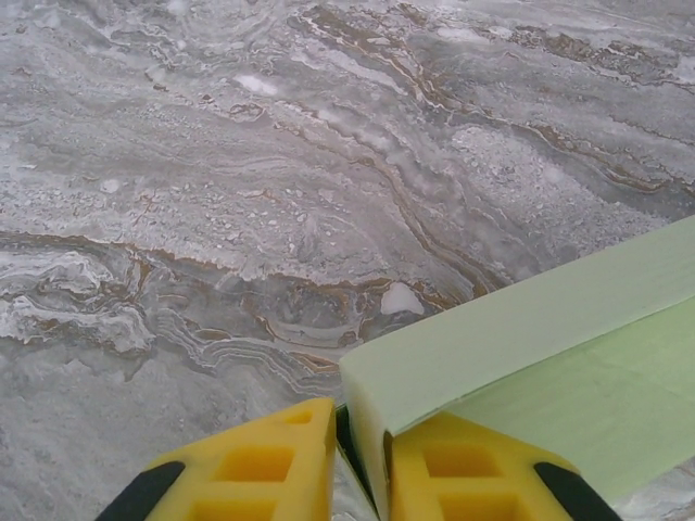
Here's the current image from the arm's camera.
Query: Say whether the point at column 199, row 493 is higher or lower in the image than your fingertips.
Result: Lower
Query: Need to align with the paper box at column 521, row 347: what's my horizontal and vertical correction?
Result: Right: 3.1 cm / up: 2.2 cm
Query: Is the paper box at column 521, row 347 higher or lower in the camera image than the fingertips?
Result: Higher
